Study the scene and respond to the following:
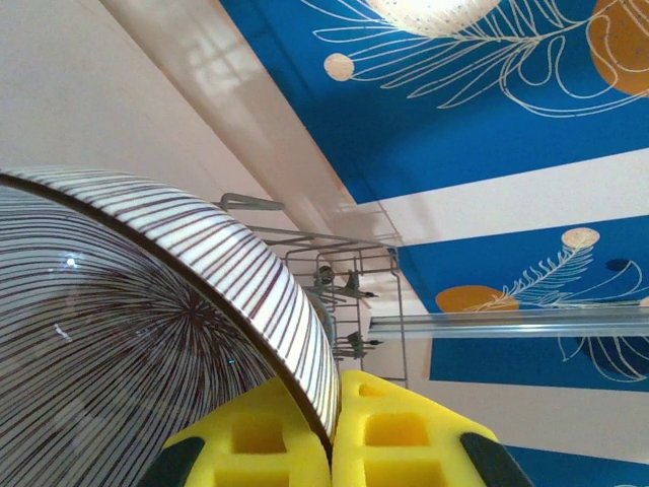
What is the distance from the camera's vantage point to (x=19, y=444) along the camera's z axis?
0.119m

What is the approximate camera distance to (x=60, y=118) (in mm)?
397

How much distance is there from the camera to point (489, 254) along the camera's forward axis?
686 millimetres

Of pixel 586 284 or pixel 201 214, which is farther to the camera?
pixel 586 284

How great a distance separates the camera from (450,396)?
0.810 metres

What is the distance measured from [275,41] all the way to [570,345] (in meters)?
0.744

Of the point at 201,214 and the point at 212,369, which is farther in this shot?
the point at 212,369

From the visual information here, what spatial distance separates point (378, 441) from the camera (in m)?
0.072

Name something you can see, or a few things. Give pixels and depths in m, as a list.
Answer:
- striped bowl (152, 335): 0.139 m

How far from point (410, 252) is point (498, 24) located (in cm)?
41.3

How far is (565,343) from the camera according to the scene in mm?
765

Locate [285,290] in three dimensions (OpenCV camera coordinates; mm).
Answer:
(-7, 9, 76)

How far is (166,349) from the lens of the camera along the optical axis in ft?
0.459

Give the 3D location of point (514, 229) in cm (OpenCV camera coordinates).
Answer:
(29.7, -2.1, 62.3)

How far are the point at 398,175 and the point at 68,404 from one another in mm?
520

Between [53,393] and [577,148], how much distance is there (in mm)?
556

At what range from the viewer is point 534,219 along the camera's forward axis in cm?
59.6

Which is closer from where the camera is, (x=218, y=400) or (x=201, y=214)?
(x=201, y=214)
